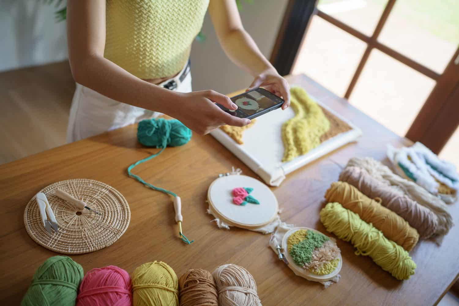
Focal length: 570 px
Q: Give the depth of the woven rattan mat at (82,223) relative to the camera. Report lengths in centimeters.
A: Roughly 120.8 cm
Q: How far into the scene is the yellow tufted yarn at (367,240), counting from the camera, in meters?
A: Roughly 1.312 m
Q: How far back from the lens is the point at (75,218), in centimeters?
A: Roughly 121.1 cm
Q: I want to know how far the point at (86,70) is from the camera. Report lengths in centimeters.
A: Roughly 118.1 cm
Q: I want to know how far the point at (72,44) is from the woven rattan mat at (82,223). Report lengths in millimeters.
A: Roughly 375 mm
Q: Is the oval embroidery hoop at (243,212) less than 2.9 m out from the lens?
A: Yep
